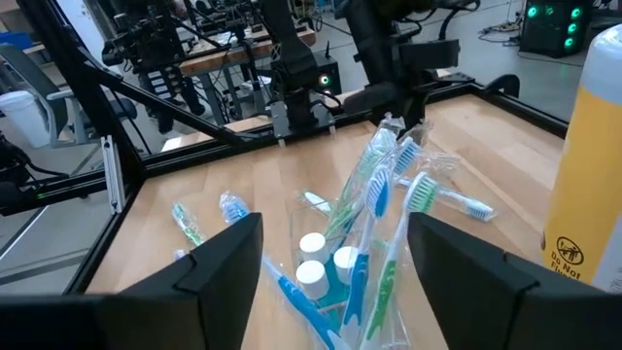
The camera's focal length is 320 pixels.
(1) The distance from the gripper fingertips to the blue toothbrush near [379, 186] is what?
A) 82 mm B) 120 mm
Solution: A
